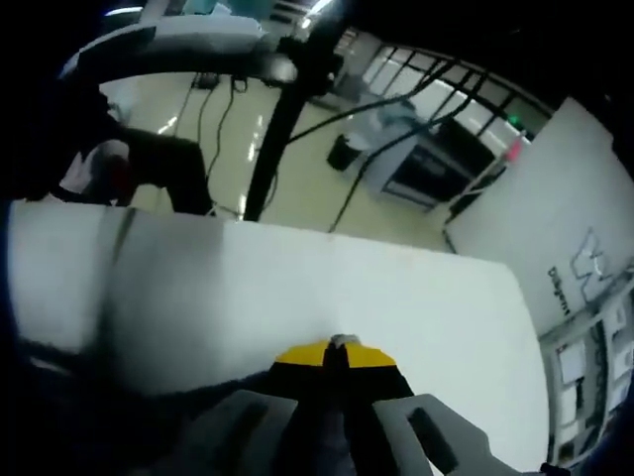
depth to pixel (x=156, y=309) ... 8 cm.
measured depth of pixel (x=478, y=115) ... 217 cm.
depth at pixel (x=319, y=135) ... 233 cm.
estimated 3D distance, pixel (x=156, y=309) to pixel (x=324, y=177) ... 187 cm.
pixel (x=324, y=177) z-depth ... 183 cm.
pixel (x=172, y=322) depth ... 9 cm.
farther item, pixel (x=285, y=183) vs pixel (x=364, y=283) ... Pixel (x=285, y=183).
